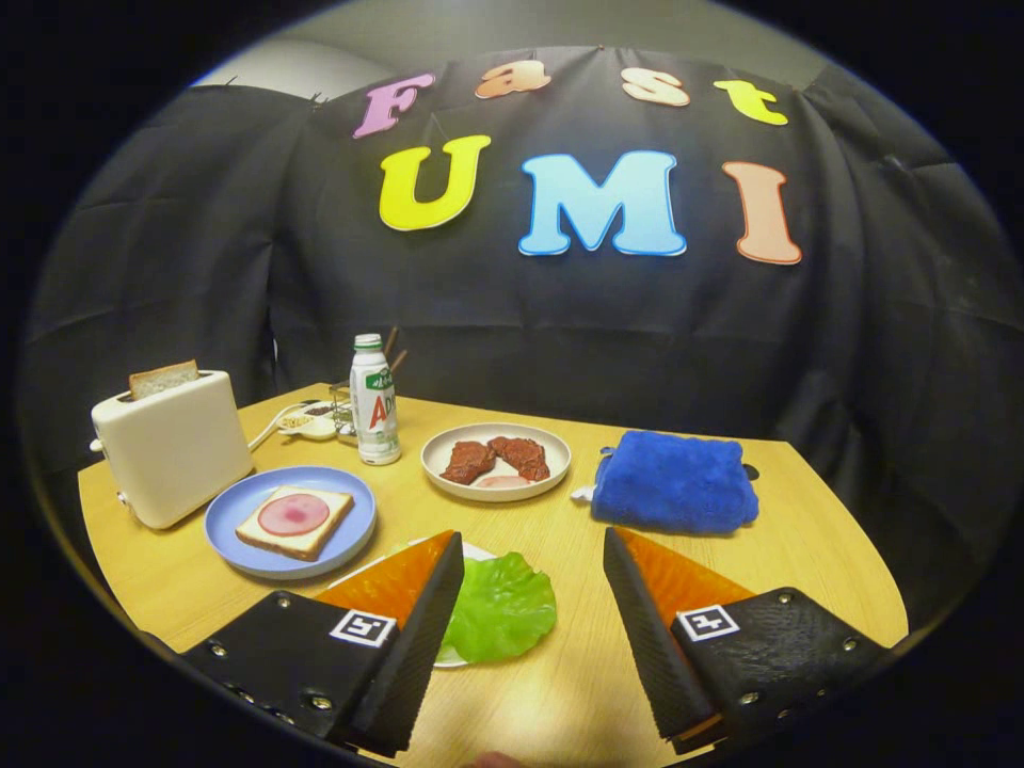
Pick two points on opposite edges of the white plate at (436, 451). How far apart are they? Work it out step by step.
Physical span: about 20.3 cm
Opposite edges: (421, 462), (569, 462)
Apparent span = 569 - 421 = 148 px
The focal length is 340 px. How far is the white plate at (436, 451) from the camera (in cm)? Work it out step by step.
Depth = focal length * physical span / apparent span = 340 * 20.3 / 148 = 46.6 cm
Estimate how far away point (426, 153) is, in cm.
66.1
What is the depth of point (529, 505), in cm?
39.0
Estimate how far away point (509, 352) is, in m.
0.732
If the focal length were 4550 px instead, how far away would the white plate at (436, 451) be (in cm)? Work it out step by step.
Depth = focal length * physical span / apparent span = 4550 * 20.3 / 148 = 624.1 cm
